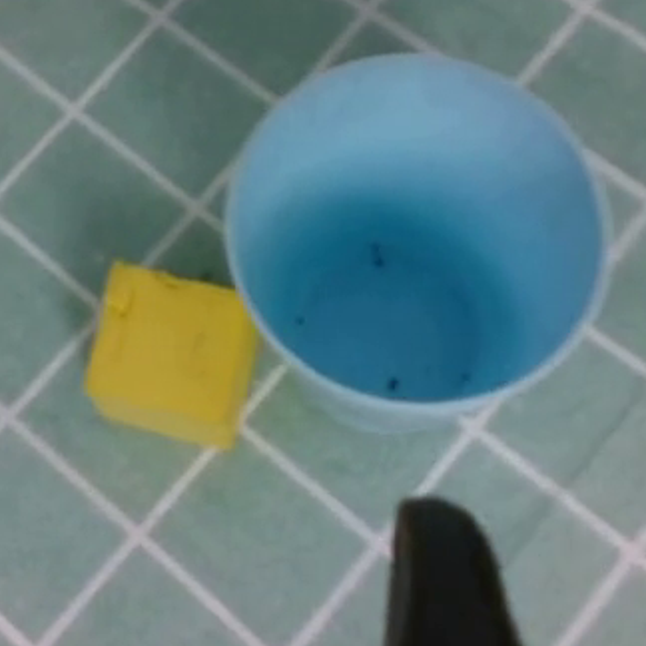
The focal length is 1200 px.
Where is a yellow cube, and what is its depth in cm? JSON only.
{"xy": [172, 353], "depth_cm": 32.2}
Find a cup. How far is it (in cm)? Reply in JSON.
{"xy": [411, 240], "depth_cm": 35.0}
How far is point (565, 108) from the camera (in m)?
0.381
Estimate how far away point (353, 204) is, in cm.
34.0
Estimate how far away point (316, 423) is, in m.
0.346
